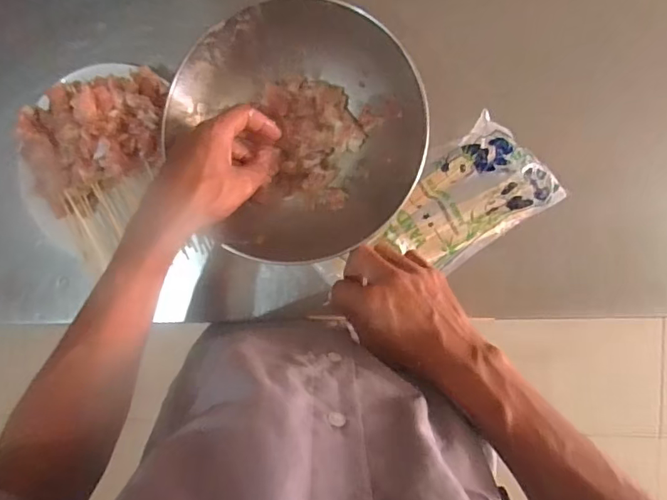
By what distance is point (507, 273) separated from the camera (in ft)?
3.487

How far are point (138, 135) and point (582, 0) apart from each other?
2.603 feet

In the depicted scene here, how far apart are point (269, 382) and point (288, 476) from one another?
0.320 ft

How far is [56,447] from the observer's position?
33.1 centimetres

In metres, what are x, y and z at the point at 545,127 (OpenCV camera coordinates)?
(0.399, -0.234, 0.993)

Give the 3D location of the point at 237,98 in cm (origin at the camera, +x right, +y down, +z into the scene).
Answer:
(-10.4, -16.3, 52.0)

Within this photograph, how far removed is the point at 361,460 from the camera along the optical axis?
28.5 cm

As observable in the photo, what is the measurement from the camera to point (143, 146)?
0.476 m

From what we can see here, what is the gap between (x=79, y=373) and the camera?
351mm

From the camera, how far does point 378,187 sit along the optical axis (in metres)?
0.501

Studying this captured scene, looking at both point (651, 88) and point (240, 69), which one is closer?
point (240, 69)

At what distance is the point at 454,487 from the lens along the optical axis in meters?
0.267

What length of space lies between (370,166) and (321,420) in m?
0.280

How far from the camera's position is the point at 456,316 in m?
0.420

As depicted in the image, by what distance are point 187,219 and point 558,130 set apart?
828 mm

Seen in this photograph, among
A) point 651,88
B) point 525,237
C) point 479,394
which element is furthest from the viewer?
point 525,237

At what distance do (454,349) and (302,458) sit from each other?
0.183 metres

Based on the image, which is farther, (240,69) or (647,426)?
(647,426)

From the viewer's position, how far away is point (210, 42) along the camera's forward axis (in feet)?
1.517

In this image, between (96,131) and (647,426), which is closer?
(96,131)

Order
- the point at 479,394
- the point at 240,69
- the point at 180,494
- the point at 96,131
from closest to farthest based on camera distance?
the point at 180,494
the point at 479,394
the point at 96,131
the point at 240,69

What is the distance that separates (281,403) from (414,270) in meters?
0.183

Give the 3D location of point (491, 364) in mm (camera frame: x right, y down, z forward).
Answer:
(122, 90, 401)
